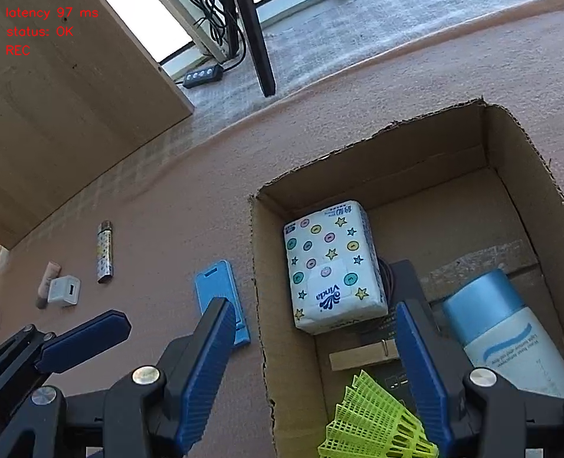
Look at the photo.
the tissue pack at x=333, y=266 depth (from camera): 8.5 inches
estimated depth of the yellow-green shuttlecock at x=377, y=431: 6.1 inches
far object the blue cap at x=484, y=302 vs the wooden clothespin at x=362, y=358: the wooden clothespin
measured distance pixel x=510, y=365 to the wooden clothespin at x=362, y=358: 3.4 inches
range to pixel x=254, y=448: 9.1 inches
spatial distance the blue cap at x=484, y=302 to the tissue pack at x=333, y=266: 3.6 inches
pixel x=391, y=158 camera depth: 8.7 inches
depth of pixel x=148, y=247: 14.7 inches
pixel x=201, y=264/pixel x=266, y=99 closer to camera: pixel x=201, y=264
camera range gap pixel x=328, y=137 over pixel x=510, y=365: 6.5 inches
